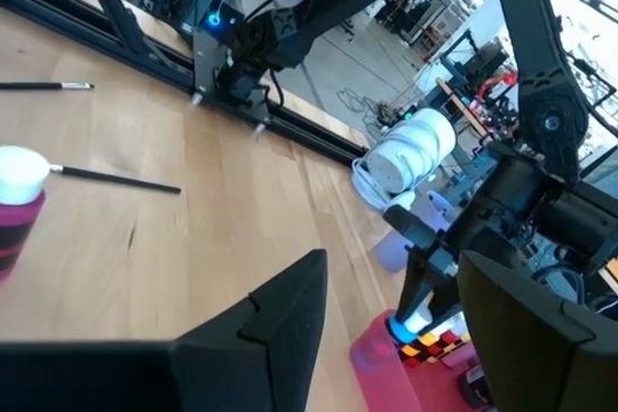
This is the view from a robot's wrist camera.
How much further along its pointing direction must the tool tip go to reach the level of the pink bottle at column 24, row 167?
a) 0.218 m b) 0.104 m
b)

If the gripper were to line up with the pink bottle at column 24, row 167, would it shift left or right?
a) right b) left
b)

